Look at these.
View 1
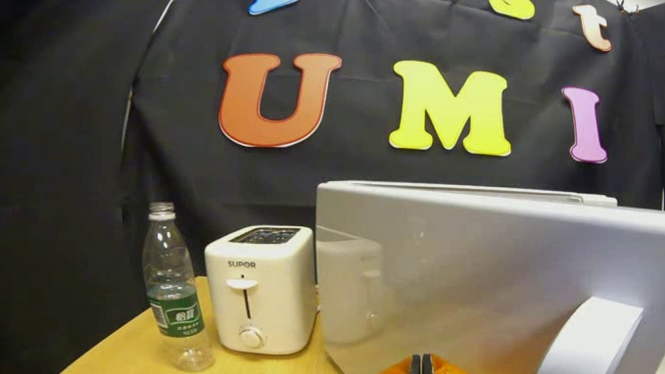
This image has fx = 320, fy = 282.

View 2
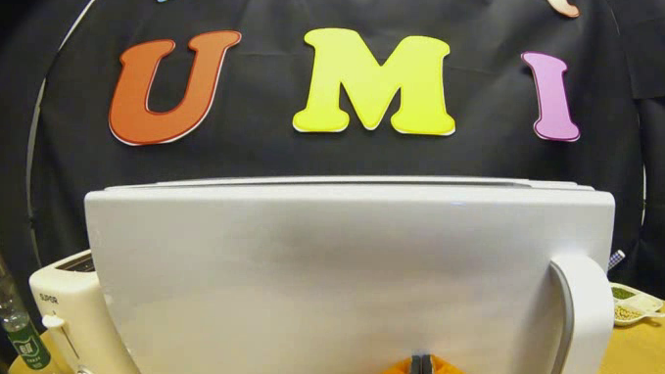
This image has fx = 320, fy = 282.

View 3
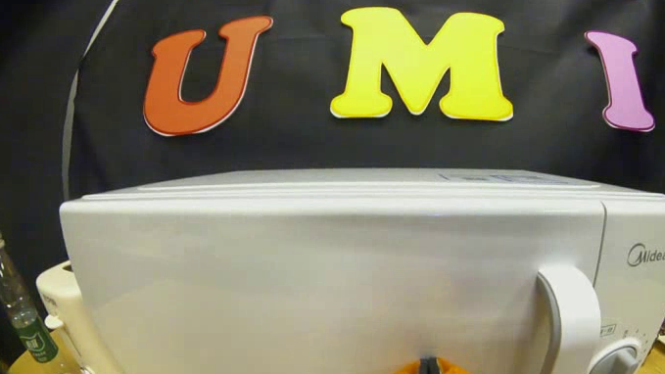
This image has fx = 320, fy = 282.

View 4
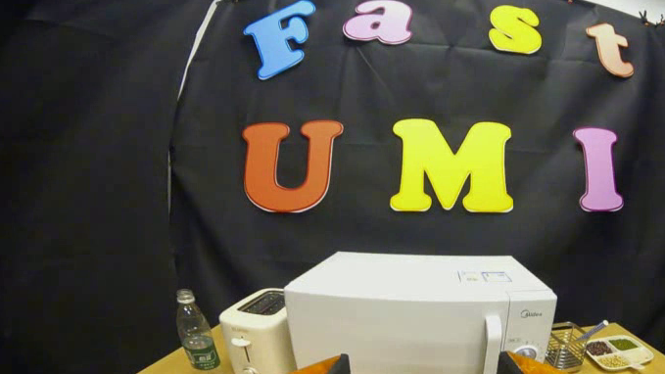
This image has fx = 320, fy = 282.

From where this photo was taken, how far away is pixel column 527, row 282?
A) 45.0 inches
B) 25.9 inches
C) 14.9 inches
C
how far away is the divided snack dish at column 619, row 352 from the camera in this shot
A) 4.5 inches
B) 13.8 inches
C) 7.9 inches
B
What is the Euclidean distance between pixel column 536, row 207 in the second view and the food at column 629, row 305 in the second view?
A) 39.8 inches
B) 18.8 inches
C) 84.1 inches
B
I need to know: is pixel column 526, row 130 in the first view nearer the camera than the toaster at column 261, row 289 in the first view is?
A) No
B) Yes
A
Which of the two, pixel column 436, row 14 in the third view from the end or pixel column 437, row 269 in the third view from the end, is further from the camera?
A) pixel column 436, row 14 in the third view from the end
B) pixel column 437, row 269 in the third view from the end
A
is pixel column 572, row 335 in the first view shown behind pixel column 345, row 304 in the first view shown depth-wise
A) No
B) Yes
A
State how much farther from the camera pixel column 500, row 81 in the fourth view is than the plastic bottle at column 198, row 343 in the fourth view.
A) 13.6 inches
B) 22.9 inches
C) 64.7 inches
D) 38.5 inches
A
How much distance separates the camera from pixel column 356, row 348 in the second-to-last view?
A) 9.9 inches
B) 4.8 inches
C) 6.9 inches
B
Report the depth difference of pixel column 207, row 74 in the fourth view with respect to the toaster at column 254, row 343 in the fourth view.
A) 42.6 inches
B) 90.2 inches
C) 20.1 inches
C
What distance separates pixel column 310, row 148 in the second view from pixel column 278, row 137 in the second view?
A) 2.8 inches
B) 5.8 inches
A
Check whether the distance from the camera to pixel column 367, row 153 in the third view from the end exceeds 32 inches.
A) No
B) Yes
A
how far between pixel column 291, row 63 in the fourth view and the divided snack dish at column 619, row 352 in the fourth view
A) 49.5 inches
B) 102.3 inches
A
